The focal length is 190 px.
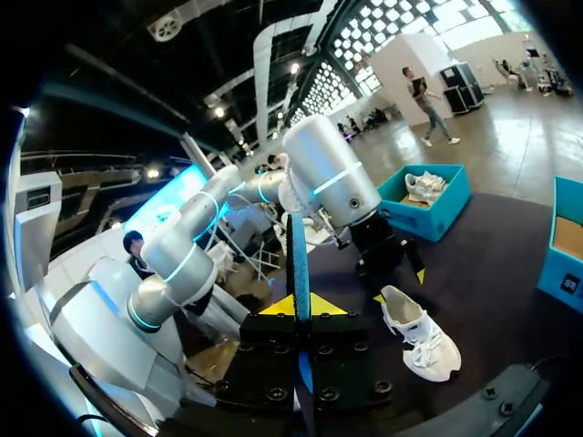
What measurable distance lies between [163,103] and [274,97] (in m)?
4.639

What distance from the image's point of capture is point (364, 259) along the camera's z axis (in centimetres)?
30.6

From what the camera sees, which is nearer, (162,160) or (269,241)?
(269,241)

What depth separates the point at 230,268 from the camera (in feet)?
13.607

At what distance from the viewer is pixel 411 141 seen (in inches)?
150.99

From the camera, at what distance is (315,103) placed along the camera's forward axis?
7033 millimetres

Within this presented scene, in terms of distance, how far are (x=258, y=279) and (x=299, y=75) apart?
25.227ft

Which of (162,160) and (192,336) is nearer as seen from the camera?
(192,336)

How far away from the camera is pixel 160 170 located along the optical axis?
16.900ft

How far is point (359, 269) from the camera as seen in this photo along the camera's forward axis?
35.9 cm

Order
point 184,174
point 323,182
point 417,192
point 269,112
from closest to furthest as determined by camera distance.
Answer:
point 323,182 → point 417,192 → point 184,174 → point 269,112

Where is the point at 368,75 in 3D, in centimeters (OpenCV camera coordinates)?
(242.8, -565.2, 535.7)

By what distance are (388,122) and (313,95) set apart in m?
3.353

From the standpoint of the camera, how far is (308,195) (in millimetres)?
322

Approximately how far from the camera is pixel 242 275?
3711mm

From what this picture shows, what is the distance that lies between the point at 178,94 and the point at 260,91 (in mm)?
3045

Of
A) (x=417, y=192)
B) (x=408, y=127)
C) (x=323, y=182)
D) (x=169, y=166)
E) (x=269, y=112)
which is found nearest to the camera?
(x=323, y=182)

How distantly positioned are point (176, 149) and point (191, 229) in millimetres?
7265

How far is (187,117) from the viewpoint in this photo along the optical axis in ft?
16.353

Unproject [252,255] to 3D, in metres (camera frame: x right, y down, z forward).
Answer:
(-0.826, 0.504, 2.962)

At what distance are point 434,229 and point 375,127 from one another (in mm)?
7755

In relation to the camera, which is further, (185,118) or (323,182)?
(185,118)

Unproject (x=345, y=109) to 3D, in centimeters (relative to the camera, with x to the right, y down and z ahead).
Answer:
(171.3, -474.9, 683.5)
